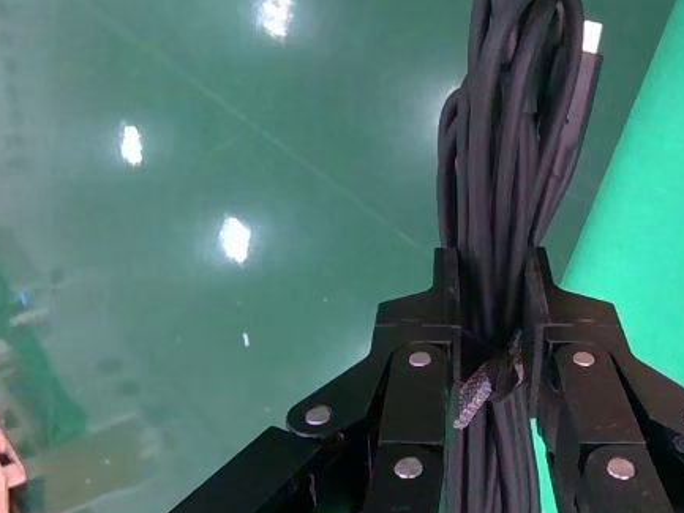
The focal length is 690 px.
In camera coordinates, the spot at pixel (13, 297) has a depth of 1338 mm.
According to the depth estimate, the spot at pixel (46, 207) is 1111 mm from the camera.
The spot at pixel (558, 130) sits 145 mm from the camera.
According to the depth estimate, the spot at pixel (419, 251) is 545 mm from the camera.
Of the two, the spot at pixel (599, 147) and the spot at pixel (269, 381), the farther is the spot at pixel (269, 381).
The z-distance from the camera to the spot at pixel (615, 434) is 95 mm.
